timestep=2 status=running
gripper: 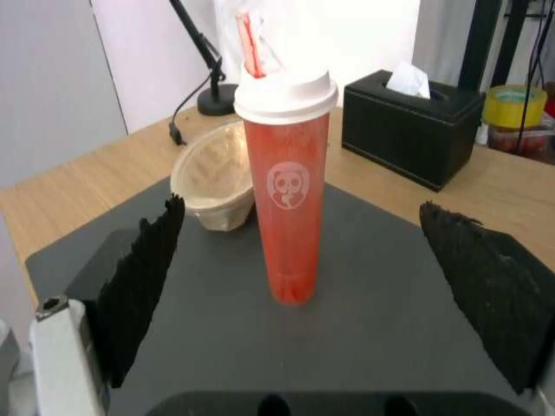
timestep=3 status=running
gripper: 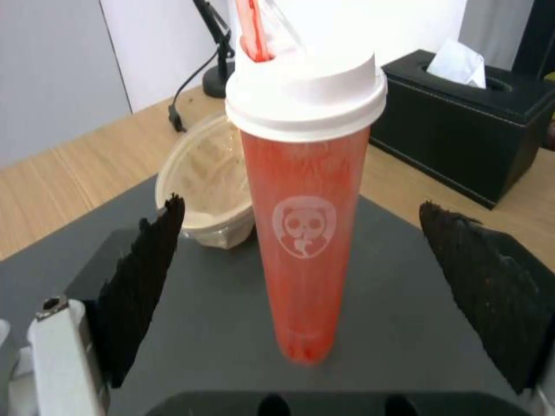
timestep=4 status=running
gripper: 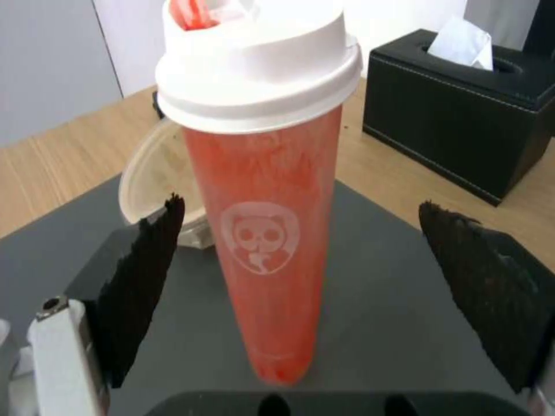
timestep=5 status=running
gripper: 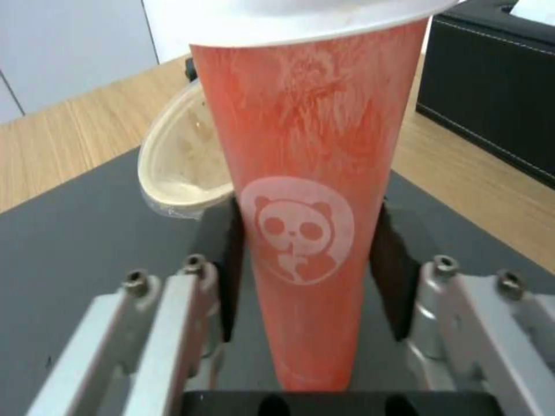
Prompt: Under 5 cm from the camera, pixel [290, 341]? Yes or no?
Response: No

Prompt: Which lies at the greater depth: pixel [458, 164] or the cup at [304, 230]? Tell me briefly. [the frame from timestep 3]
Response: It's pixel [458, 164].

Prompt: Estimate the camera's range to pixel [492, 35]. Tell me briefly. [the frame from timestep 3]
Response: It's 57 cm away.

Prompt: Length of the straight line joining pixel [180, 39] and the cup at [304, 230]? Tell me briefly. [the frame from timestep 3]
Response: Close to 99 cm.

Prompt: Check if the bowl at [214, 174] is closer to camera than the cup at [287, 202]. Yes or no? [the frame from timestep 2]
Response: No

